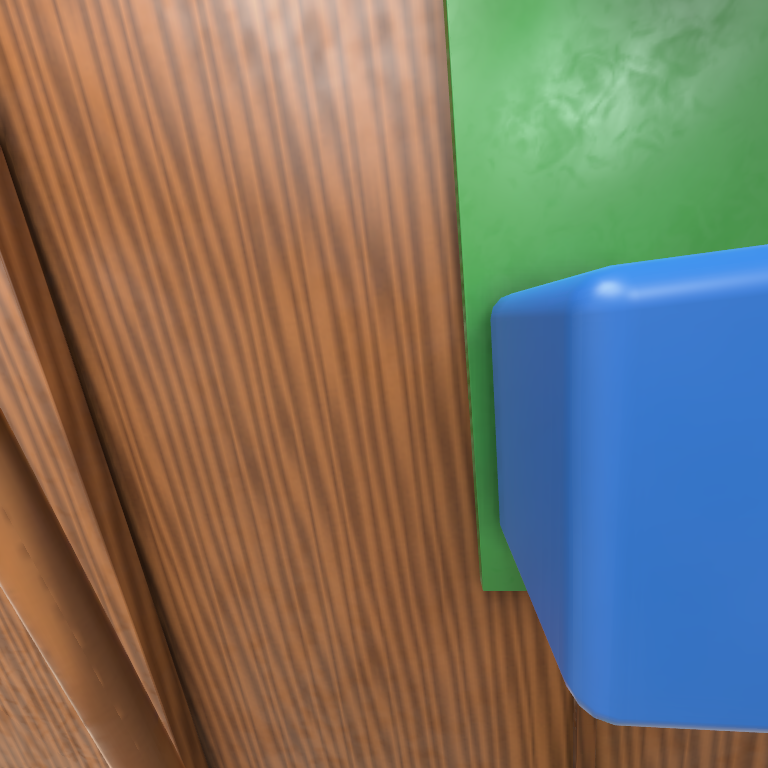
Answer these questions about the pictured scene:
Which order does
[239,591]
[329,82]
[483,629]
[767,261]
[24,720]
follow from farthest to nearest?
[24,720] → [239,591] → [483,629] → [329,82] → [767,261]

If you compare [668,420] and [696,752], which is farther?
[696,752]

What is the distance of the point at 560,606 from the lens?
0.705 ft

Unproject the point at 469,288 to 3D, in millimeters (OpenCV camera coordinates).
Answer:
(101, -113, 346)

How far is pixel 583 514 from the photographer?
18.0 cm

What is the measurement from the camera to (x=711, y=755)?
0.475 meters

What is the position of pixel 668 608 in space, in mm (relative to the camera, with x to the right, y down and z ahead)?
(172, 136, 176)

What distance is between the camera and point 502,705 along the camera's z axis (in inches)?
19.66

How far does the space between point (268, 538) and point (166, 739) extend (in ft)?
0.940

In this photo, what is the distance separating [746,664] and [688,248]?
0.361 metres

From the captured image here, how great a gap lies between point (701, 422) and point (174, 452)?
593 millimetres

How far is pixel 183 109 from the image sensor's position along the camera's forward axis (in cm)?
35.6

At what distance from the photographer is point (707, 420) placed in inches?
5.96

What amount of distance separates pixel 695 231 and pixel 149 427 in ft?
2.463

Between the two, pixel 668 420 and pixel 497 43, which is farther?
pixel 497 43

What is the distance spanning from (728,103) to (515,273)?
0.242m

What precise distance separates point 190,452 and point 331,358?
27.8 cm

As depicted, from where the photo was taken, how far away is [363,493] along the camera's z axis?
44.1cm

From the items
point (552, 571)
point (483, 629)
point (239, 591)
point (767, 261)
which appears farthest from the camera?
point (239, 591)

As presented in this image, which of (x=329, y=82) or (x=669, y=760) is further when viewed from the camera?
(x=669, y=760)

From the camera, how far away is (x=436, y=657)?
493 mm

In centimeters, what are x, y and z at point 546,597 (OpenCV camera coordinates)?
(13.5, 17.7, 24.2)

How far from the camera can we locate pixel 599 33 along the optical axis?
0.284m
